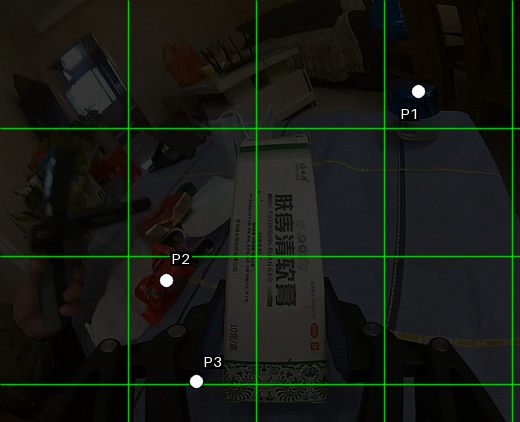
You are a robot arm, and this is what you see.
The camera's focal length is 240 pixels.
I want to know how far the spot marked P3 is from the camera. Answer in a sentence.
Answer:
The spot marked P3 appears at a camera distance of 0.059 metres.
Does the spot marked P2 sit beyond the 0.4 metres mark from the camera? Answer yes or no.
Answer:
No.
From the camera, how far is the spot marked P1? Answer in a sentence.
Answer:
The estimated depth of the spot marked P1 from the camera is 0.193 metres.
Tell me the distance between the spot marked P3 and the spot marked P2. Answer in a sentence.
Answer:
The Euclidean distance from the spot marked P3 to the spot marked P2 measures 0.153 metres.
